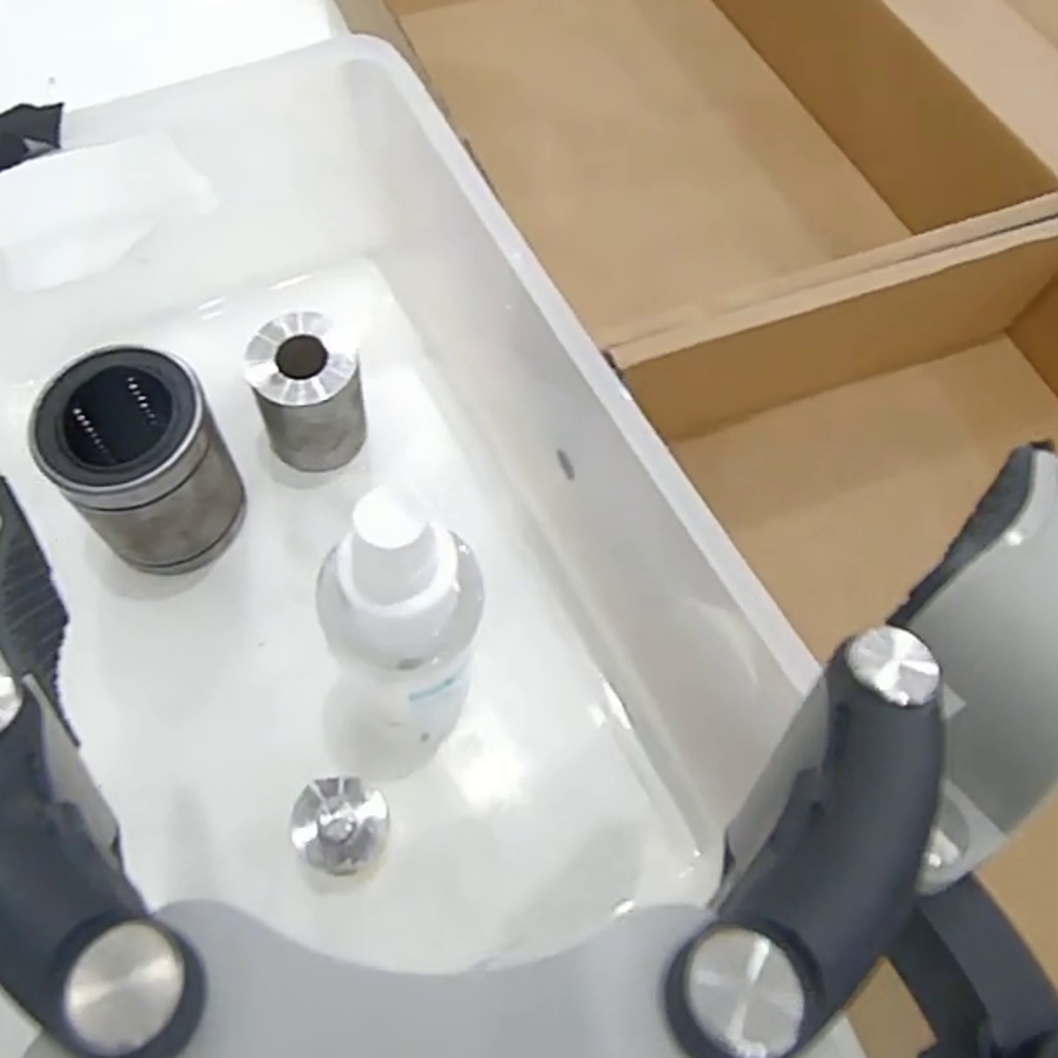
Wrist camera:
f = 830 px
grip width for the little round metal cap = 25 millimetres
the dark cylindrical bearing span across = 46 millimetres
measured distance the small white plastic bottle @ (404, 615) to the little round metal cap @ (340, 825) = 76 millimetres
more distant: the small white plastic bottle or the dark cylindrical bearing = The dark cylindrical bearing
the dark cylindrical bearing major axis length = 78 millimetres
